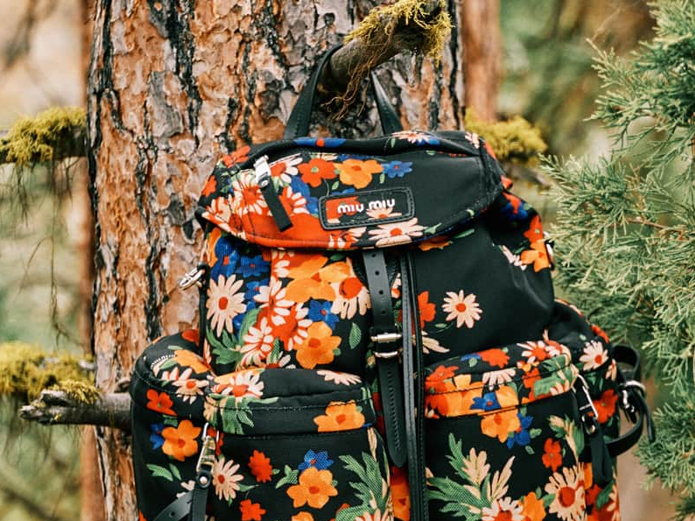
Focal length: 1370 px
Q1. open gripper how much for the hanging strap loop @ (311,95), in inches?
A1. Close to 2.8 inches.

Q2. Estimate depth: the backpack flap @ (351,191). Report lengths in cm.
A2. The backpack flap @ (351,191) sits about 94.7 centimetres away.

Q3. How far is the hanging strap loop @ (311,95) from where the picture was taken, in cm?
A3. About 102.1 centimetres.

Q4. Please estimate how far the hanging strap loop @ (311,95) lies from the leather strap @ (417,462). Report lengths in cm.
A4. Somewhere around 29.5 centimetres.

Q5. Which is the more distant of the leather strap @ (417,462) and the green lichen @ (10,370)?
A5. The green lichen is farther.

